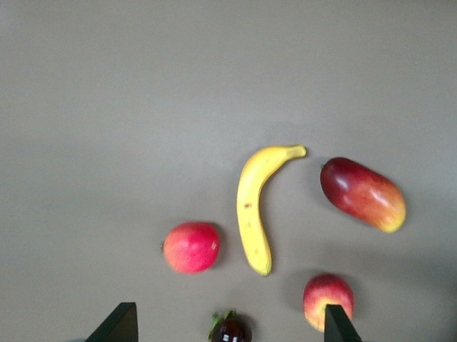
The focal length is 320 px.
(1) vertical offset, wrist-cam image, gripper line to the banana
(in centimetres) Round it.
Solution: Up by 8 cm.
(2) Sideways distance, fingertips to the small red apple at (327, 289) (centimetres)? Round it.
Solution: Right by 11 cm.
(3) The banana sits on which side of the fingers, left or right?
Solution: Right.
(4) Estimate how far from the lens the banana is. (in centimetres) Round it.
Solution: Roughly 44 cm.
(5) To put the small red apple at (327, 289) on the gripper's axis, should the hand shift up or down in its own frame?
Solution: Down.
